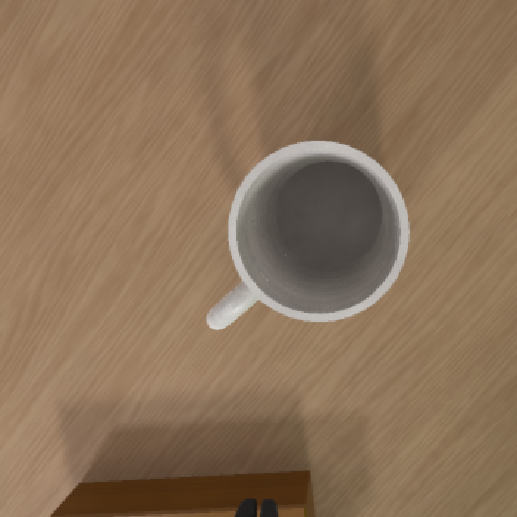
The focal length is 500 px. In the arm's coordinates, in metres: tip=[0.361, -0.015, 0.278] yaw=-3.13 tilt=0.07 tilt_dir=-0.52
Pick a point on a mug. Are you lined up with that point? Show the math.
Mug: at (315, 234)
Spot straight below the gripper: (320, 285)
Error right in the picture ≈ -0.003 m
Error up in the picture ≈ 0.030 m
Picture right, in the arm's axes = (cos(yaw), sin(yaw)) = (cos(-3.13), sin(-3.13)) = (-1.000, -0.012)
Picture up, in the arm's axes = (-sin(yaw), cos(yaw)) = (0.012, -1.000)
Move = error right · picture right + error up · picture up = -0.003 · (-1.000, -0.012) + 0.030 · (0.012, -1.000) = (0.003, -0.030) m
Goal = tip + move = (0.361, -0.015) + (0.003, -0.030) = (0.364, -0.045) m
Length of the move = √(0.003² + (-0.030)²) = 0.030 m
Lined up (within 0.02 m)? 0.030 ≥ 0.02, so no
